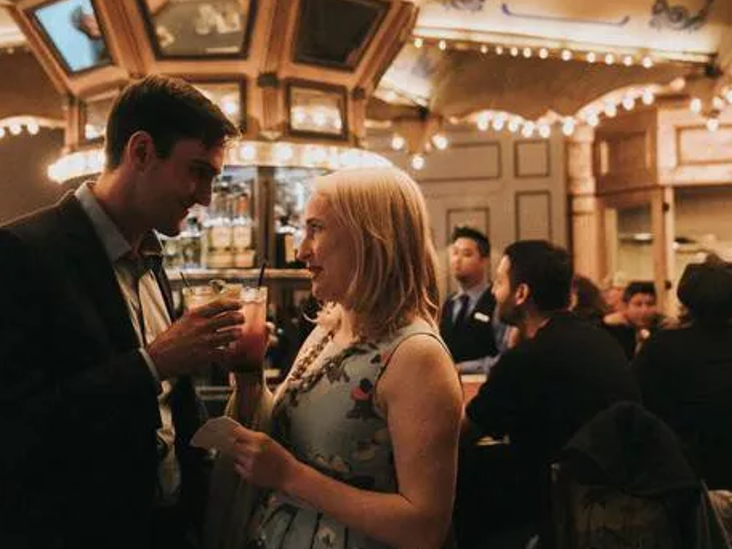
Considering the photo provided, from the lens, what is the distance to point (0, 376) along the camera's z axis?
6.25ft

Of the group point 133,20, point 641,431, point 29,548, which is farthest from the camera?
point 133,20

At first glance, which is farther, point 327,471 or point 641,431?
point 641,431

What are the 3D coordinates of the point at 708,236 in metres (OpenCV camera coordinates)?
(3.43, -0.38, 12.12)

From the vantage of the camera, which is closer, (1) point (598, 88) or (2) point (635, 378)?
(2) point (635, 378)

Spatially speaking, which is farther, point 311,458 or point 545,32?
point 545,32

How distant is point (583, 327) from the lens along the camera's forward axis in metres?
3.63

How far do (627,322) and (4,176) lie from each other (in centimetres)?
572

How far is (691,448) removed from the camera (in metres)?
4.17

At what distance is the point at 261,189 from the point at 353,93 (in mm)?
750

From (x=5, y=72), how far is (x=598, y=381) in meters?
5.66

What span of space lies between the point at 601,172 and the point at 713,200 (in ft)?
4.09

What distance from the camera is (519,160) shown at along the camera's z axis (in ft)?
38.6

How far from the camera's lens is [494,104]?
28.4 feet

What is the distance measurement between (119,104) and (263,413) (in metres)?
0.59

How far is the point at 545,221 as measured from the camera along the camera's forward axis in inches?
459

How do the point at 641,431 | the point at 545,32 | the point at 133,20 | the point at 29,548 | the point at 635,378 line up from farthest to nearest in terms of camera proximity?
the point at 545,32
the point at 133,20
the point at 635,378
the point at 641,431
the point at 29,548

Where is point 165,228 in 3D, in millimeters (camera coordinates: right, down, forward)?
(-350, -82, 2154)

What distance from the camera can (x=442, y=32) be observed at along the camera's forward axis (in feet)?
23.3

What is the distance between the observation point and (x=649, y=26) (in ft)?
24.0

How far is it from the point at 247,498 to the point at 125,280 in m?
0.43

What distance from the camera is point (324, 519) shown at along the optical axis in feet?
6.62

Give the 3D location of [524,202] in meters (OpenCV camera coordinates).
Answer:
(1.53, -0.70, 11.75)
